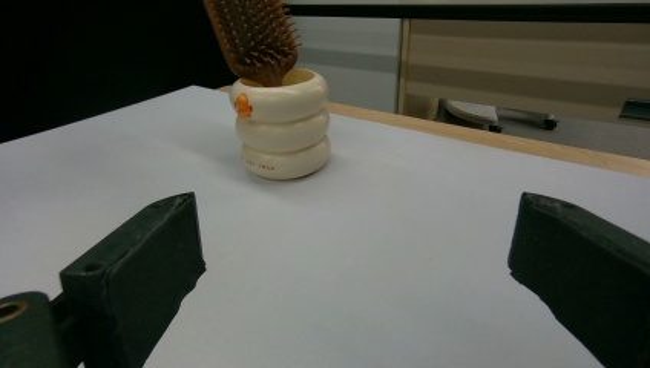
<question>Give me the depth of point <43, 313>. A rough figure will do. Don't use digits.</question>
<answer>Fifty-five millimetres</answer>
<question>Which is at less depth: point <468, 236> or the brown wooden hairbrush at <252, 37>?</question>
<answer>Point <468, 236></answer>
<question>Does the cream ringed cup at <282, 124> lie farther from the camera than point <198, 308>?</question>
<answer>Yes</answer>
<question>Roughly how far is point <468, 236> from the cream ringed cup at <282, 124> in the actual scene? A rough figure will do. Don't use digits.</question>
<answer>One hundred ninety-five millimetres</answer>
